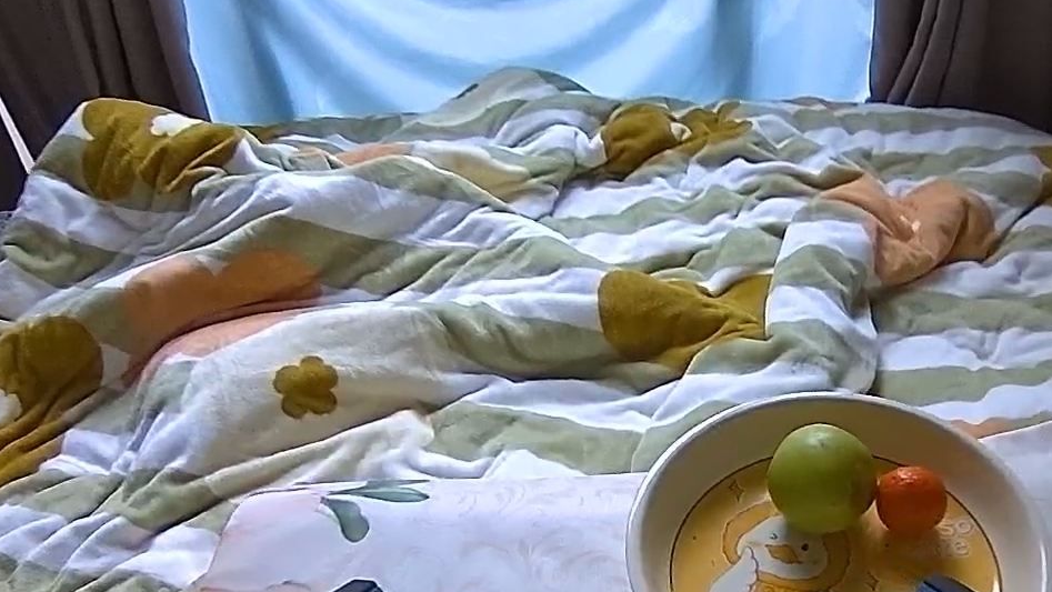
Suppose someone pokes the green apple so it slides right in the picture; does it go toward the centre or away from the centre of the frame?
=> away from the centre
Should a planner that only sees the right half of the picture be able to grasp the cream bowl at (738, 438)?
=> yes
